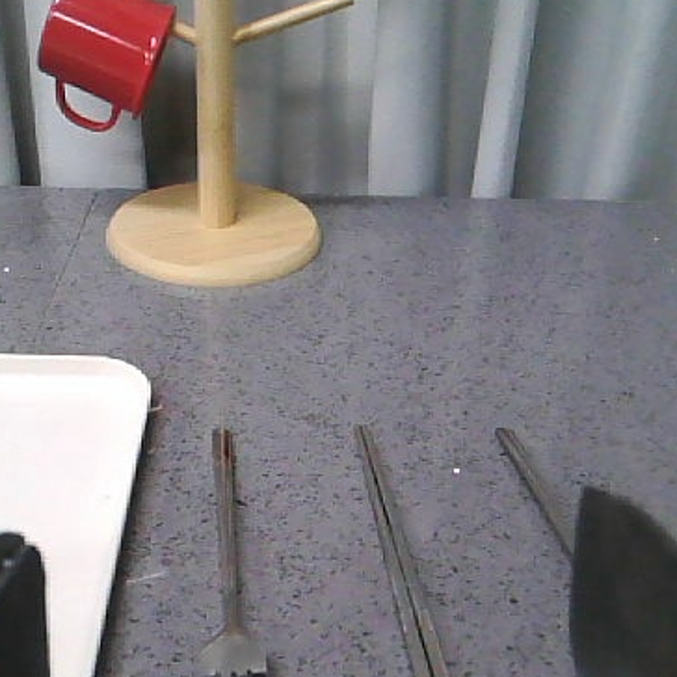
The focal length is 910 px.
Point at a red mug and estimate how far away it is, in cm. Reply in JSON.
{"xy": [103, 43], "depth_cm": 55.5}
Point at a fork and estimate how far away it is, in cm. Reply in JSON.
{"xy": [231, 663], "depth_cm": 34.4}
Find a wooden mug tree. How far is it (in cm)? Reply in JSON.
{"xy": [212, 84], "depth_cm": 58.1}
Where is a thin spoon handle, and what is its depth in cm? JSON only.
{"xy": [530, 484], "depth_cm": 43.4}
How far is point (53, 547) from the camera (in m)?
0.39
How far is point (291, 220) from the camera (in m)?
0.65
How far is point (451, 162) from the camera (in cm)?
72.3
